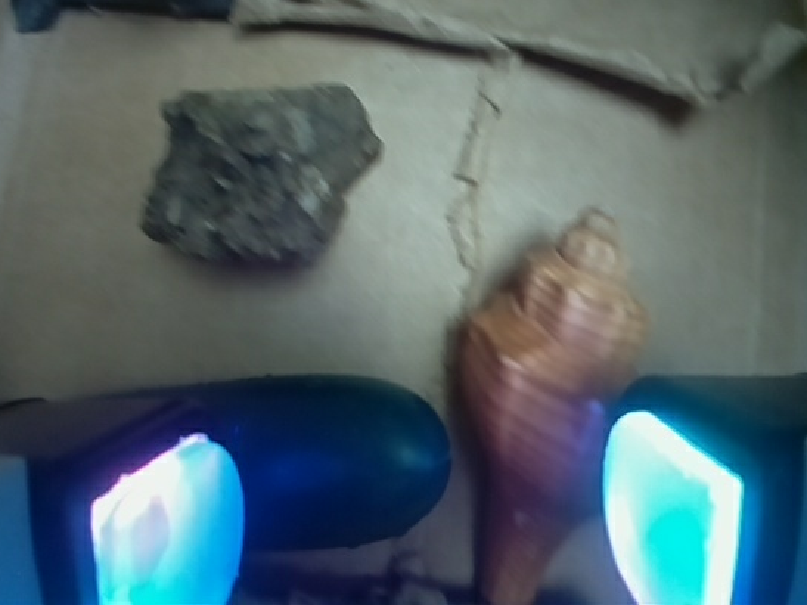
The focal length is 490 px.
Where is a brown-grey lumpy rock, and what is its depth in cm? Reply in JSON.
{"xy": [260, 168], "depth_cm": 6.7}
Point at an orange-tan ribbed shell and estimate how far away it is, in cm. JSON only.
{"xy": [548, 377], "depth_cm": 7.3}
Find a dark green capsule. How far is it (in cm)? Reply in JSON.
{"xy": [334, 458], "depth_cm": 8.0}
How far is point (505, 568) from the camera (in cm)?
8.3
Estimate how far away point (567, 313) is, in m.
0.074
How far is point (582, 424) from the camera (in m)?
0.074
